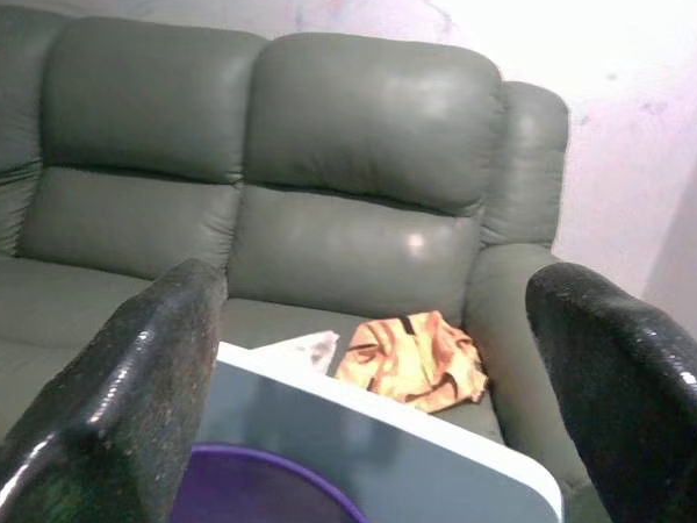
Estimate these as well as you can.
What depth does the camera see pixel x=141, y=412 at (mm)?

Approx. 61 mm

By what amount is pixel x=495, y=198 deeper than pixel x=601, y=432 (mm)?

Approx. 881 mm

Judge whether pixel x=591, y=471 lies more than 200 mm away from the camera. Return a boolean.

False

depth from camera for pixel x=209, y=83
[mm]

Approx. 968 mm

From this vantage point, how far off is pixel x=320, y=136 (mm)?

Approx. 931 mm

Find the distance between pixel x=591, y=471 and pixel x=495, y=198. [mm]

Approx. 928 mm

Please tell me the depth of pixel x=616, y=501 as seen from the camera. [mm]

Approx. 73 mm

